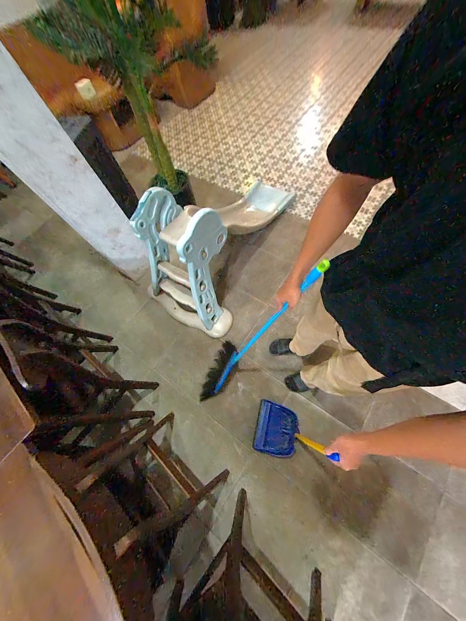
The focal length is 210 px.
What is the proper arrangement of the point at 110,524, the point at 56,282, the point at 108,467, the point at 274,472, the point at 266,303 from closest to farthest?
1. the point at 110,524
2. the point at 108,467
3. the point at 274,472
4. the point at 266,303
5. the point at 56,282

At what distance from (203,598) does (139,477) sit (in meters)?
0.485

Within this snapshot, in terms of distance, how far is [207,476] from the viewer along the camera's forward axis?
3.410 ft

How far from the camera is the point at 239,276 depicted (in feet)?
5.238

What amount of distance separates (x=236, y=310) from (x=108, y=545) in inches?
48.30

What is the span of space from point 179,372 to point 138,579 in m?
0.801

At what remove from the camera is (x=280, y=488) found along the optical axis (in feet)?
3.540

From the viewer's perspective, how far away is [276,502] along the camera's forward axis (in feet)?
3.411

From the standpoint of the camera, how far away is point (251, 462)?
1.128 meters

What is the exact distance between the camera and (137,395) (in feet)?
4.097

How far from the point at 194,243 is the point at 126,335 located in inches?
33.32

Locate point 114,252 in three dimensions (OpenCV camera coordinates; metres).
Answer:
(-0.811, -0.398, 1.463)

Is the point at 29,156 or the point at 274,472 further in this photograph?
the point at 274,472

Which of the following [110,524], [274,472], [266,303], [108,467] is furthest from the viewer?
[266,303]

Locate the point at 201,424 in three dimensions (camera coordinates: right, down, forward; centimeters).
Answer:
(-17.6, 64.2, 120.2)

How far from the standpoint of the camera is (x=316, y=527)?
3.256 ft

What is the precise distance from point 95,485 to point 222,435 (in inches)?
23.61

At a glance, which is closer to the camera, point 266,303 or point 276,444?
point 276,444

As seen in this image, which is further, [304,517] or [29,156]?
[304,517]

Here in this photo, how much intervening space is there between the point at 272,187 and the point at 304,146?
0.701 m

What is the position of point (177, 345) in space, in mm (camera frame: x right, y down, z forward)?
(-364, 229, 1414)

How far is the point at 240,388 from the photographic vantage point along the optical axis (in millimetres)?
1262

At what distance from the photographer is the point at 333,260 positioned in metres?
0.505
